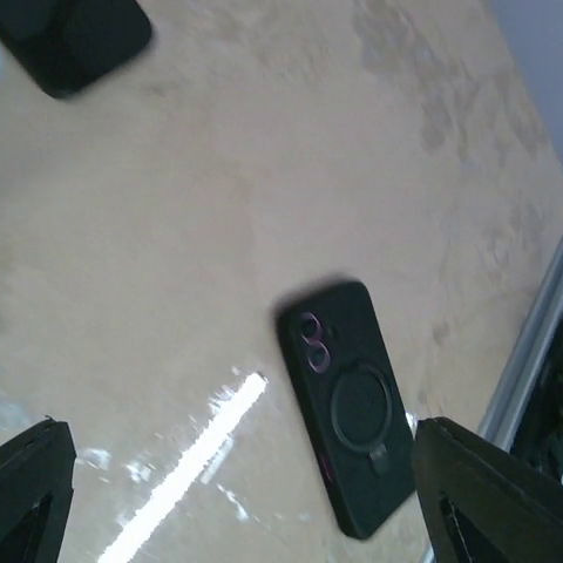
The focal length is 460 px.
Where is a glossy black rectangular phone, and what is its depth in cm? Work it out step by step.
Location: (332, 345)
Edges: (316, 292), (385, 519)
Apparent span = √((385 − 316)² + (519 − 292)²) = 237 px
True span ≈ 14.9 cm
Distance = focal length × true span / apparent span = 460 × 14.9 / 237 = 28.9 cm
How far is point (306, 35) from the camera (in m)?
0.312
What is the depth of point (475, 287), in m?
0.394
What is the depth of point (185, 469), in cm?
22.6
